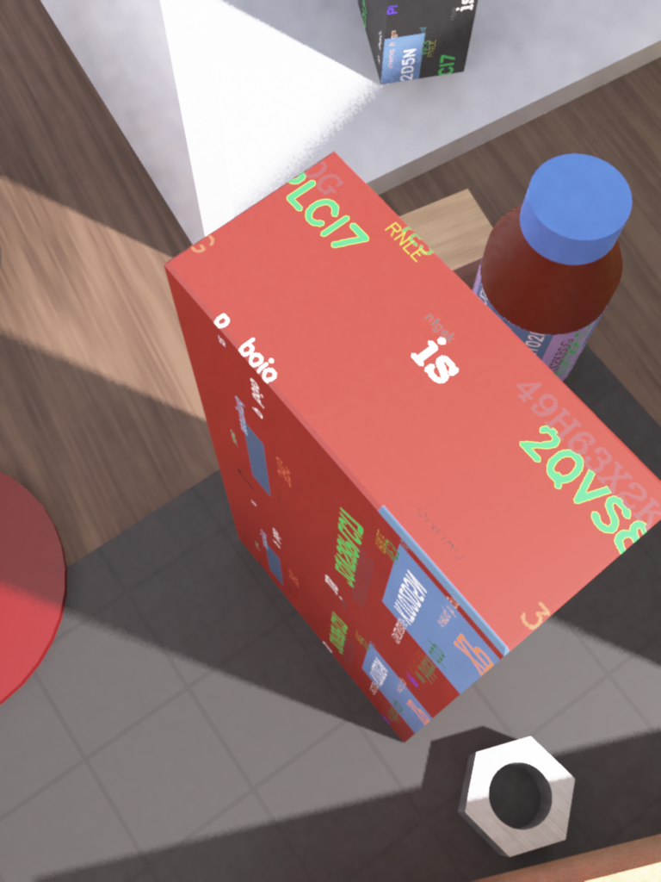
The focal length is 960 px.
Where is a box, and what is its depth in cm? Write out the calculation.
Pixel: (394, 443)
Endpoints: (206, 237), (541, 623)
Apparent size = sqrt((541 - 206)^2 + (623 - 237)^2) = 511 px
Physical size: about 9.2 cm
Distance = focal length * physical size / apparent size = 960 * 9.2 / 511 = 17.3 cm
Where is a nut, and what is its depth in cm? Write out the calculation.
Pixel: (547, 784)
Endpoints: (460, 814), (574, 779)
Apparent size = sqrt((574 - 460)^2 + (814 - 779)^2) = 119 px
Physical size: about 3.8 cm
Distance = focal length * physical size / apparent size = 960 * 3.8 / 119 = 30.7 cm
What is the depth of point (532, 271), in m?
0.29
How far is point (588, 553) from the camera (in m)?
0.16
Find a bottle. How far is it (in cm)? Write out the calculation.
Pixel: (558, 257)
Endpoints: (497, 222), (615, 290)
Apparent size = sqrt((615 - 497)^2 + (290 - 222)^2) = 136 px
Physical size: about 4.3 cm
Distance = focal length * physical size / apparent size = 960 * 4.3 / 136 = 30.4 cm
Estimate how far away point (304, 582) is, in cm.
28.4
